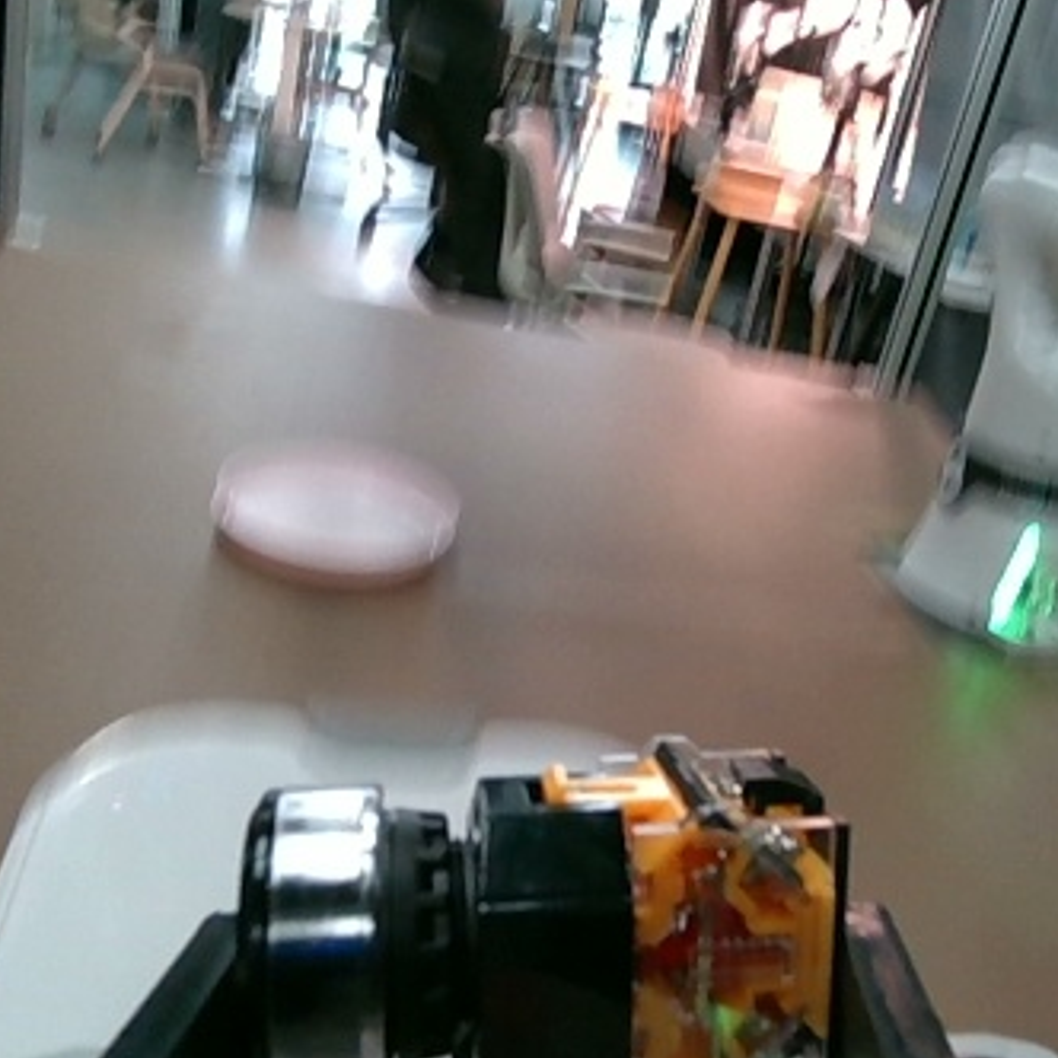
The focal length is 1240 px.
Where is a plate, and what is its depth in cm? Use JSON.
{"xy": [339, 517], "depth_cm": 95.0}
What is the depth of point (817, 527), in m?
1.24
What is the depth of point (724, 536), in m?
1.16
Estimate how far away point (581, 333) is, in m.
1.73
